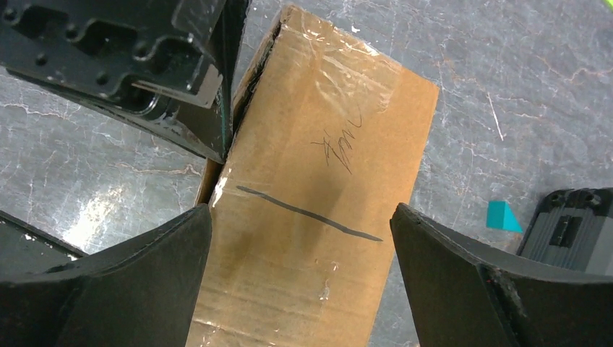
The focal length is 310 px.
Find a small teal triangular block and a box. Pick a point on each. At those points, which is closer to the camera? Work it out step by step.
Small teal triangular block: at (501, 217), depth ≈ 39.4 cm
Box: at (305, 193), depth ≈ 17.3 cm
Compare the depths: 17.3 < 39.4
Closer to the camera: box
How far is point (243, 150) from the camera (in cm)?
16.7
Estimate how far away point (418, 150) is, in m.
0.197
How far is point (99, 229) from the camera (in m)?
0.278
